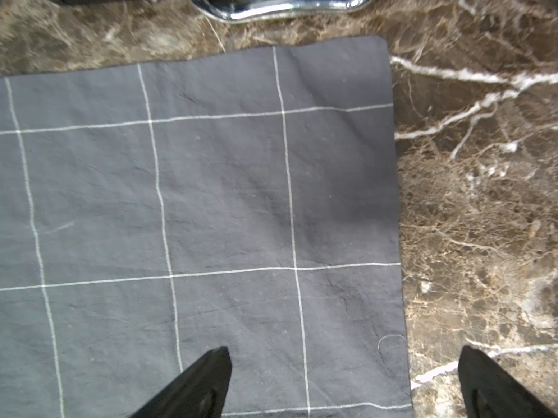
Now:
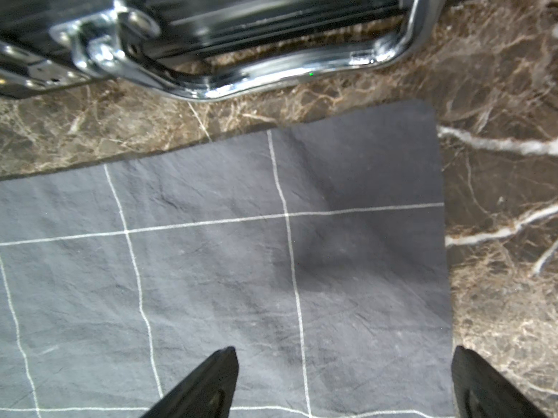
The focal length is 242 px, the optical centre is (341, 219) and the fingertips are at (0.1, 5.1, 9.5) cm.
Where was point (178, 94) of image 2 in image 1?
[211, 11]
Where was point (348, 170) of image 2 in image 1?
[329, 81]
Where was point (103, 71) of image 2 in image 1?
out of view
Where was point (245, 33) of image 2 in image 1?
out of view
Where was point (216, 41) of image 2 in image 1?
out of view
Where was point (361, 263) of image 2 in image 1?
[337, 148]
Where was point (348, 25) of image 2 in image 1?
out of view
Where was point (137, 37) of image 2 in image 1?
out of view
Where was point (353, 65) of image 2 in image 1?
[334, 6]
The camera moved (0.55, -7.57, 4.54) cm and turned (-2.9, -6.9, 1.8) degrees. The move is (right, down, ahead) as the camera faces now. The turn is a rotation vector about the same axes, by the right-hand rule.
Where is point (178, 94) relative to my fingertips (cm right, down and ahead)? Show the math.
Same point in image 1: (211, 11)
Lens distortion: small, but non-square pixels can throw off triangulation
Estimated depth ≈ 10.7 cm
Right of the camera ≈ -7.2 cm
Down from the camera ≈ -5.2 cm
From the fingertips = (right, down, depth) − fingertips = (-7.2, -5.2, 10.7) − (0.1, 5.1, 9.5) = (-7.3, -10.3, 1.2) cm
Between the fingers? no
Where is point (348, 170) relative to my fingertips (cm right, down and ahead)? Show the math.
Same point in image 1: (329, 81)
Lens distortion: small, but non-square pixels can throw off triangulation
Estimated depth ≈ 12.0 cm
Right of the camera = (x − centre x) × depth / focal length = (348 − 341) × 12.0 / 242 = 0.3 cm
Down from the camera = (y − centre y) × depth / focal length = (170 − 219) × 12.0 / 242 = -2.4 cm
From the fingertips = (right, down, depth) − fingertips = (0.3, -2.4, 12.0) − (0.1, 5.1, 9.5) = (0.2, -7.5, 2.5) cm
Between the fingers? no
